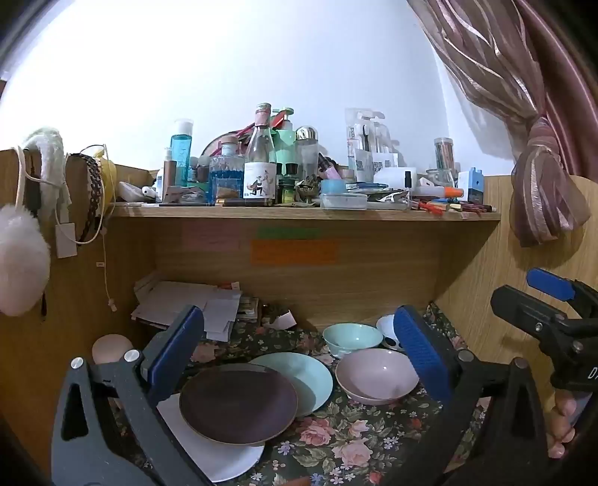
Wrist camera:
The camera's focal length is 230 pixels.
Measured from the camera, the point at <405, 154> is 54 centimetres away.
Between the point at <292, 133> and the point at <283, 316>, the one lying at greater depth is the point at <283, 316>.
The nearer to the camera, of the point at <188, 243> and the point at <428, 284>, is the point at <188, 243>.
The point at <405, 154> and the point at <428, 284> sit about 38 centimetres from each other.
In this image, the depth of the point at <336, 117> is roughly 51 centimetres.
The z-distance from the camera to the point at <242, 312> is 45 centimetres.
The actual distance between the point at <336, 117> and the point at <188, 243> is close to 48 centimetres.
